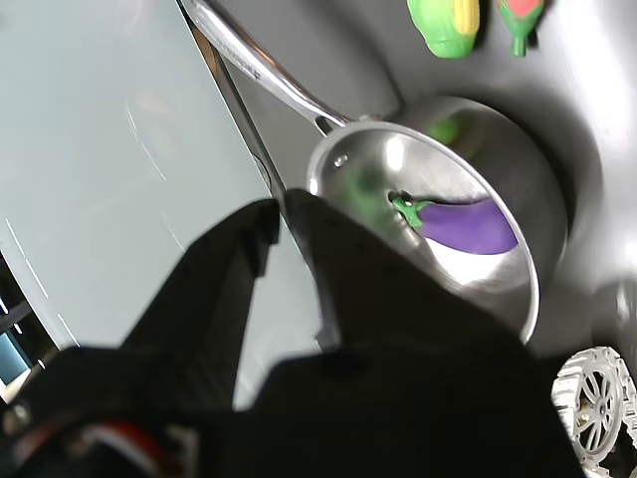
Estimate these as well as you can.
For my depth test, please say which of the steel pan @ <542, 205> and the purple eggplant @ <463, 225> is the farther object.
=> purple eggplant
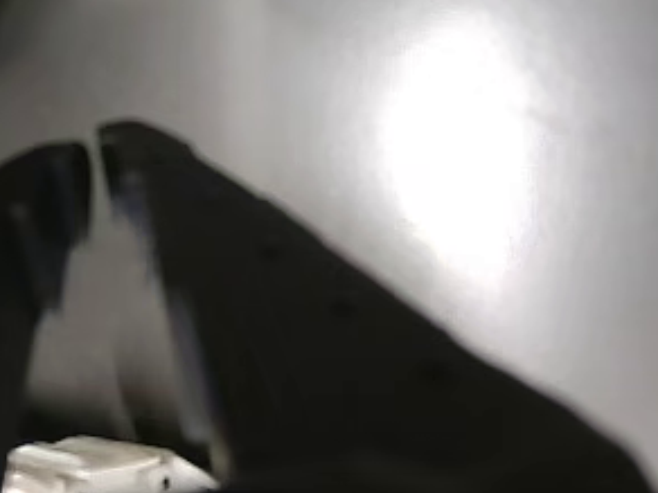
For my depth test, please say which of point <490, 296> and point <618, 1> is the farther object.
=> point <490, 296>
